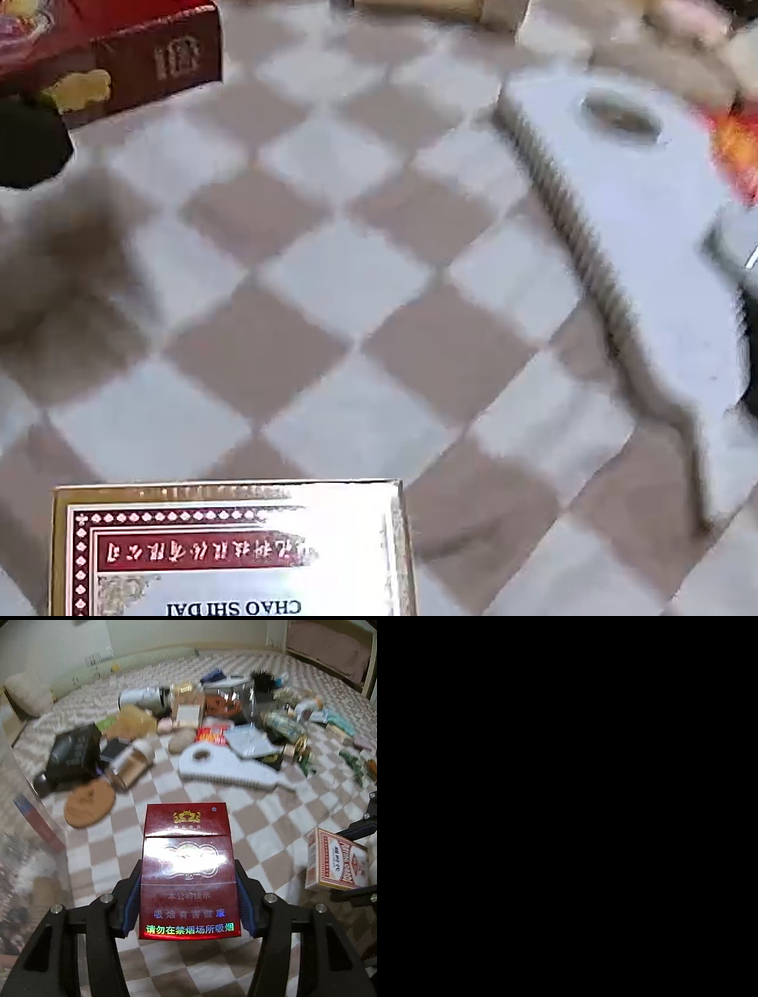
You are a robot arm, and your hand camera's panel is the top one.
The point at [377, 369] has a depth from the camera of 22cm.
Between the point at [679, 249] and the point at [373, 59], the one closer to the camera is the point at [679, 249].
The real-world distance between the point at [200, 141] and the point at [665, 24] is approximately 26cm.
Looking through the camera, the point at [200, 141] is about 28cm away.
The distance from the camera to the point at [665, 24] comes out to 36cm.
